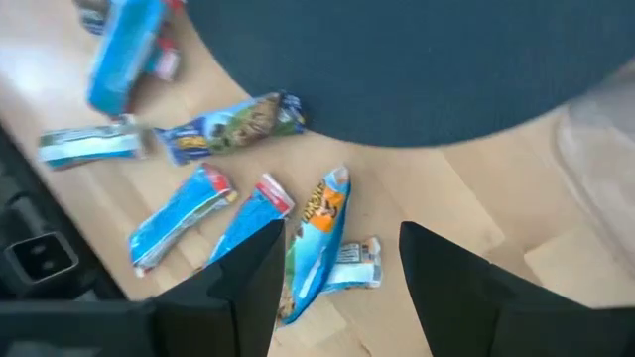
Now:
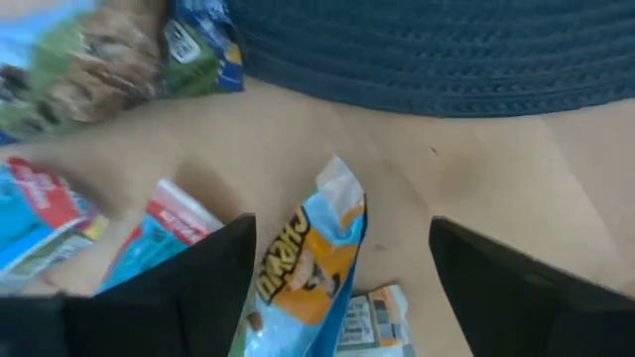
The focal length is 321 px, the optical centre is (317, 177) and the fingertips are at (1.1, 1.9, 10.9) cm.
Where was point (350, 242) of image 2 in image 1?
[341, 192]
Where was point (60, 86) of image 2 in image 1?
[236, 131]
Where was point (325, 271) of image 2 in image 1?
[331, 205]
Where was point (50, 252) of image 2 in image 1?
[211, 205]
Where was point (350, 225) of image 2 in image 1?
[341, 184]
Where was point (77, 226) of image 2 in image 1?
[224, 193]
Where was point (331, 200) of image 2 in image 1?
[335, 175]
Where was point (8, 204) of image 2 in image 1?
[201, 181]
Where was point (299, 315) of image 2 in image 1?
[319, 227]
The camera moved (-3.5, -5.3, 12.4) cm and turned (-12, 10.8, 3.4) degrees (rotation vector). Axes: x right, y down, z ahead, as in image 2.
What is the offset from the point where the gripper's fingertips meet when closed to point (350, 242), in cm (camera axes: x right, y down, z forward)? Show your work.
Match in image 1: (341, 192)
Lens distortion: small
Without the rotation = (341, 192) rotated by (12, -10.8, -3.4) degrees = (279, 124)
Shift in y = 124 - 242 = -118 px
Pixels from centre = 124 - 177 = -53 px
Depth = (focal length · move down - pixels from centre · move ahead) / shift = (321 · (-5.3) - (-53) · 12.4) / (-118) = (-1701.3 - (-657.2)) / (-118) = -1044.1 / (-118) = 8.8 cm
Right of the camera = (x - centre x) · depth / focal length = (350 - 317) · 8.8 / 321 = 0.9 cm
Down from the camera = (y - centre y) · depth / focal length = (242 - 177) · 8.8 / 321 = 1.8 cm
From the fingertips = (right, down, depth) - fingertips = (0.9, 1.8, 8.8) - (1.1, 1.9, 10.9) = (-0.2, -0.1, -2.1) cm
Between the fingers? yes
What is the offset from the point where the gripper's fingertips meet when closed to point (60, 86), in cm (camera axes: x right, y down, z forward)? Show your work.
Match in image 1: (236, 131)
Lens distortion: small
Without the rotation = (236, 131) rotated by (12, -10.8, -3.4) degrees = (156, 60)
Shift in x = 156 - 60 = 96 px
Pixels from centre = 156 - 317 = -161 px
Depth = (focal length · move right - pixels from centre · move ahead) / shift = (321 · (-3.5) - (-161) · 12.4) / 96 = (-1123.5 - (-1996.4)) / 96 = 872.9 / 96 = 9.1 cm
Right of the camera ≈ -7.4 cm
Down from the camera ≈ -2.6 cm
From the fingertips = (right, down, depth) - fingertips = (-7.4, -2.6, 9.1) - (1.1, 1.9, 10.9) = (-8.5, -4.5, -1.8) cm
Between the fingers? no
